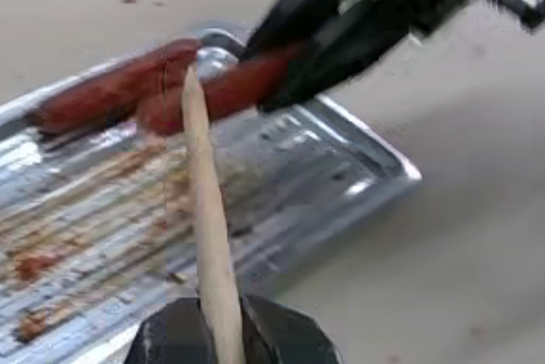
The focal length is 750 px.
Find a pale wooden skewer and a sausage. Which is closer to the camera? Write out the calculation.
Pale wooden skewer: at (214, 264), depth ≈ 10.7 cm
Sausage: at (105, 97), depth ≈ 32.8 cm
Comparison: 10.7 < 32.8
Closer: pale wooden skewer
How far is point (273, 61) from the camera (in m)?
0.307
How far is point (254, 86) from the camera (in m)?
0.303
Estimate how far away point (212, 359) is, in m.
0.079
